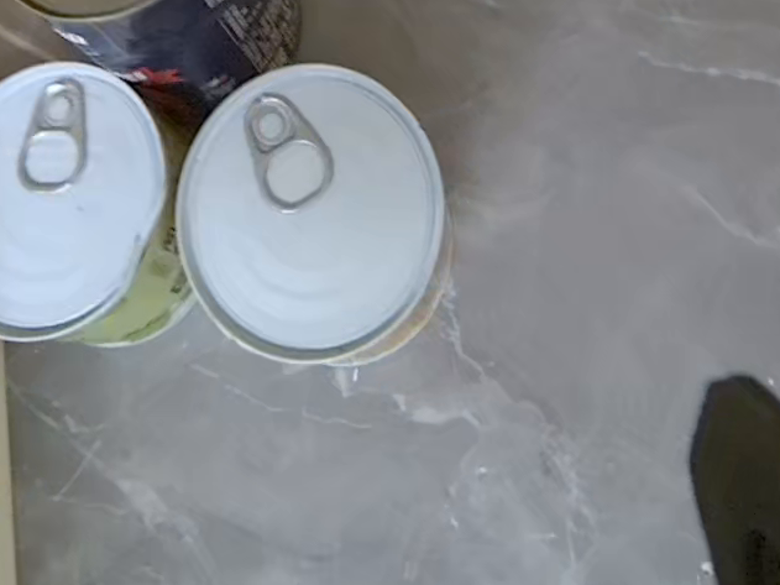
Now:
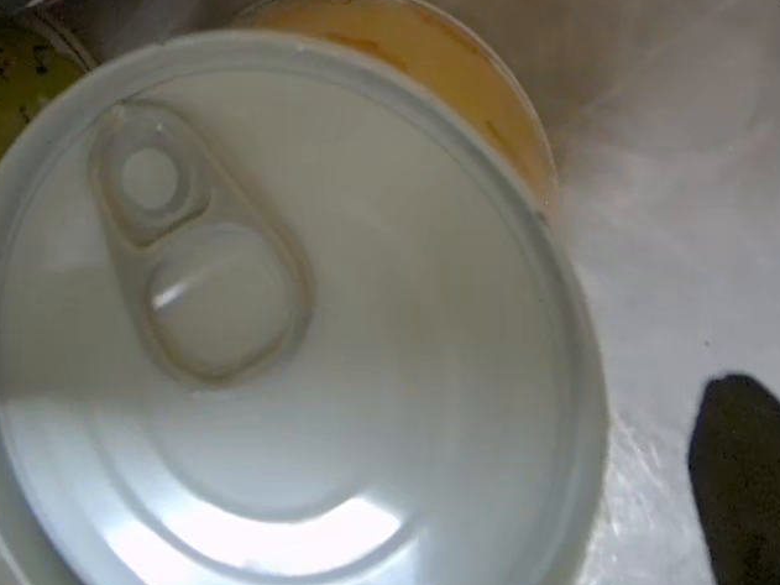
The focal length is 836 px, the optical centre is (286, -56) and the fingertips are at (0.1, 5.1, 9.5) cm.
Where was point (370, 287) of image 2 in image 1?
[355, 167]
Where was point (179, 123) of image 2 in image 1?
[285, 103]
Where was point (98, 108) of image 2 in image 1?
[252, 96]
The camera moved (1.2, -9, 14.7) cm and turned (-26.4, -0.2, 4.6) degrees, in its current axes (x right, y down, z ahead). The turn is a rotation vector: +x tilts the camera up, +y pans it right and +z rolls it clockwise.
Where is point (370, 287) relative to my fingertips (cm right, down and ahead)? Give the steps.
Match in image 1: (355, 167)
Lens distortion: small
Without the rotation = (355, 167) rotated by (26.4, 0.2, -4.6) degrees = (359, -231)
Parallax in y = -231 − 287 = -518 px
Pixels from centre = -231 − (-56) = -175 px
Depth = (focal length × move down − pixels from centre × move ahead) ÷ parallax = (836 × (-9) − (-175) × 14.7) ÷ (-518) = (-7524 − (-2572.5)) ÷ (-518) = -4951.5 ÷ (-518) = 9.6 cm
Right of the camera ≈ 1.0 cm
Down from the camera ≈ 3.7 cm
From the fingertips = (right, down, depth) − fingertips = (1.0, 3.7, 9.6) − (0.1, 5.1, 9.5) = (0.9, -1.4, 0.1) cm
If I closed now, would that point be between the fingertips? maybe
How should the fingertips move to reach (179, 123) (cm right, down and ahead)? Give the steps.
Match in image 1: (285, 103)
Lens distortion: small
Without the rotation = (285, 103) rotated by (26.4, 0.2, -4.6) degrees = (285, -290)
Parallax in y = -290 − 123 = -413 px
Pixels from centre = -290 − (-56) = -234 px
Depth = (focal length × move down − pixels from centre × move ahead) ÷ parallax = (836 × (-9) − (-234) × 14.7) ÷ (-413) = (-7524 − (-3439.8)) ÷ (-413) = -4084.2 ÷ (-413) = 9.9 cm
Right of the camera = (x − centre x) × depth ÷ focal length = (179 − 286) × 9.9 ÷ 836 = -1.3 cm
Down from the camera = (y − centre y) × depth ÷ focal length = (123 − (-56)) × 9.9 ÷ 836 = 2.1 cm
From the fingertips = (right, down, depth) − fingertips = (-1.3, 2.1, 9.9) − (0.1, 5.1, 9.5) = (-1.4, -3.0, 0.4) cm
If I closed now, would that point be between the fingertips? no
